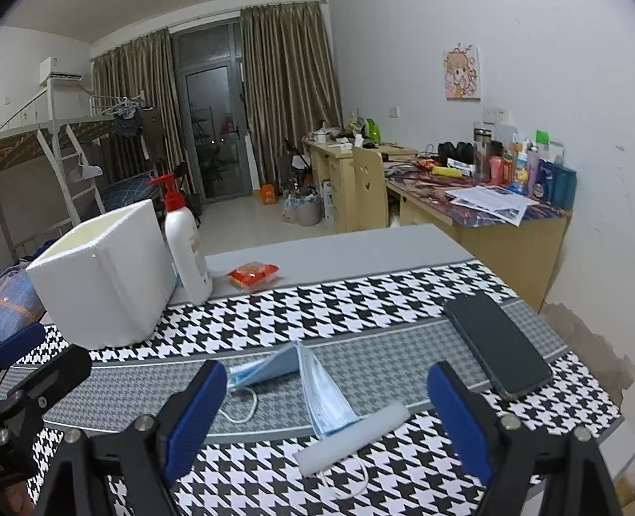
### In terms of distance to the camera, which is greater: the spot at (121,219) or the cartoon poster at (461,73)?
The cartoon poster at (461,73).

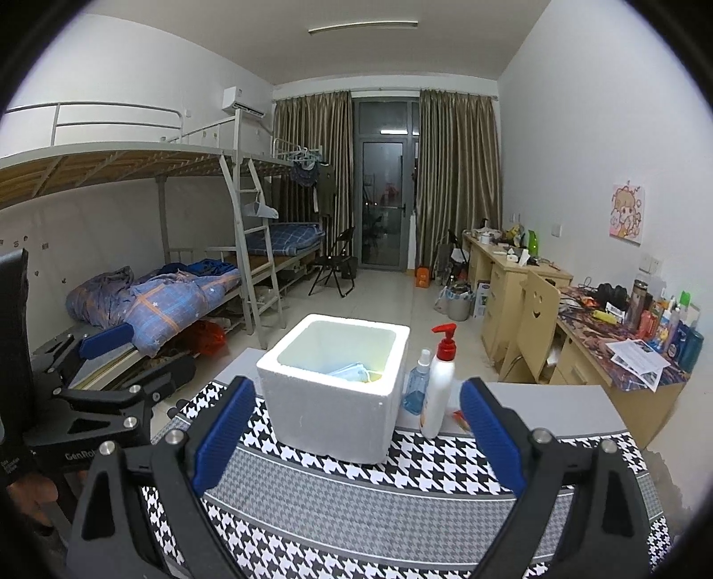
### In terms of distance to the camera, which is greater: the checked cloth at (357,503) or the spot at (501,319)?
The spot at (501,319).

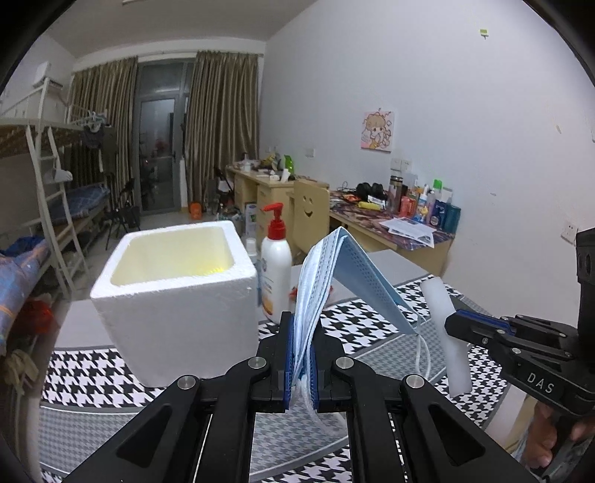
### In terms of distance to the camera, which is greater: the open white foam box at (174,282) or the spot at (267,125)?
The spot at (267,125).

